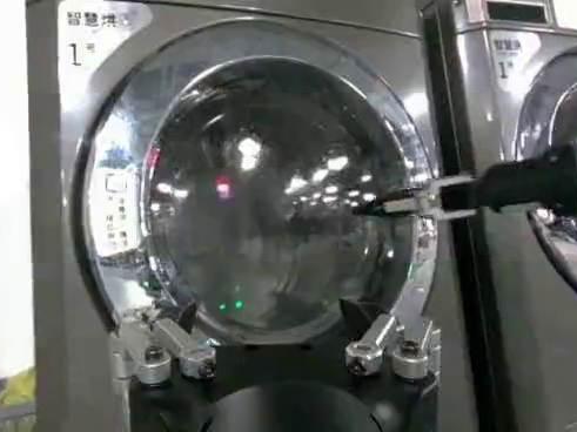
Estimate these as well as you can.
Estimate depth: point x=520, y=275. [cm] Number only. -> 77.0
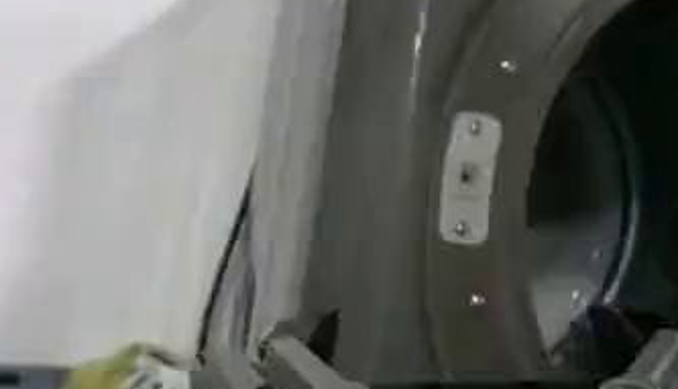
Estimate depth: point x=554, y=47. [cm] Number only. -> 41.9
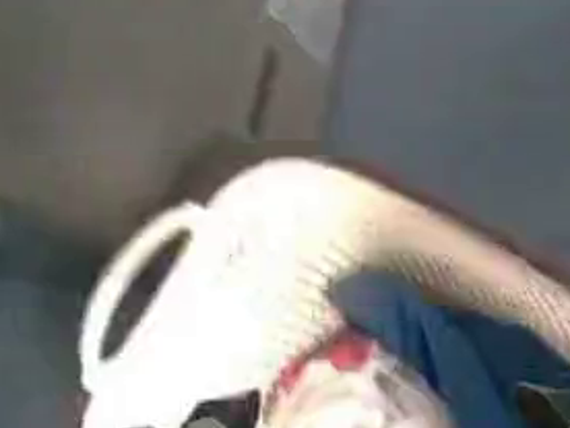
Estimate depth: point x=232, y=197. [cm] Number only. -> 42.8
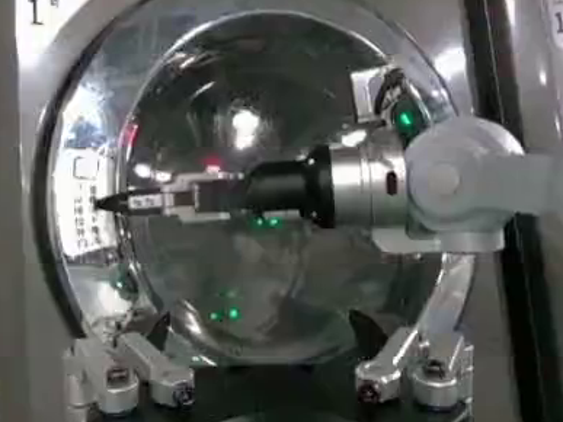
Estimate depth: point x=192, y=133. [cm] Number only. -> 57.9
